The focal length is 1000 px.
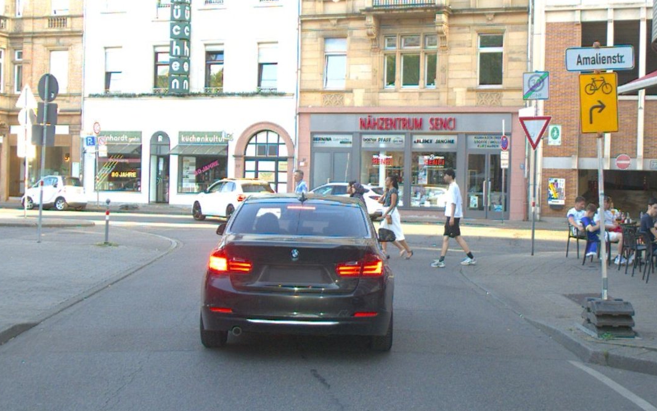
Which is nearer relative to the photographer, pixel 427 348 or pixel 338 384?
pixel 338 384

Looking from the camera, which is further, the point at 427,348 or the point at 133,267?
the point at 133,267

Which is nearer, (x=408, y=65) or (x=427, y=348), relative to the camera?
(x=427, y=348)

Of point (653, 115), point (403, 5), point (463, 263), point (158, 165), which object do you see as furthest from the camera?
point (158, 165)

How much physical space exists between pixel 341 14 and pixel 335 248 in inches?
1466

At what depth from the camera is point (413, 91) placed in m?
43.8

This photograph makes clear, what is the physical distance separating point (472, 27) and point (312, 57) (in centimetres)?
761

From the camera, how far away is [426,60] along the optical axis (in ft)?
144

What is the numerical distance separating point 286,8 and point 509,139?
12.6 metres

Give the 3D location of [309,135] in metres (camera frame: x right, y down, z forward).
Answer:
(-0.90, -3.08, 45.69)

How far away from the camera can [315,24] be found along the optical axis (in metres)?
45.5

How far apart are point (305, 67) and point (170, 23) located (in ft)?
24.4

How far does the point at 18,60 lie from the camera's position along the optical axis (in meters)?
52.0

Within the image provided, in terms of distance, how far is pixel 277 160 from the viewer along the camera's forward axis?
46492 mm

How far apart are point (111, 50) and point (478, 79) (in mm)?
18841

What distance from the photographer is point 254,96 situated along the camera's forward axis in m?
46.6

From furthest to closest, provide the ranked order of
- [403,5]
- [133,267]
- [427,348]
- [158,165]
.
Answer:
[158,165] > [403,5] > [133,267] > [427,348]

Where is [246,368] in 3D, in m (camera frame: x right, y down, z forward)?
(-0.67, 1.28, 8.25)

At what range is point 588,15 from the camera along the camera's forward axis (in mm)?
40901

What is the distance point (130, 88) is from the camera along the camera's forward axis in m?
49.2

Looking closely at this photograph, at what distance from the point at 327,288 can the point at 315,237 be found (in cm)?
43

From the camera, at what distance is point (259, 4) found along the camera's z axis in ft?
153

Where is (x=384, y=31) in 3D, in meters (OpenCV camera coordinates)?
(2.52, -7.39, 44.25)
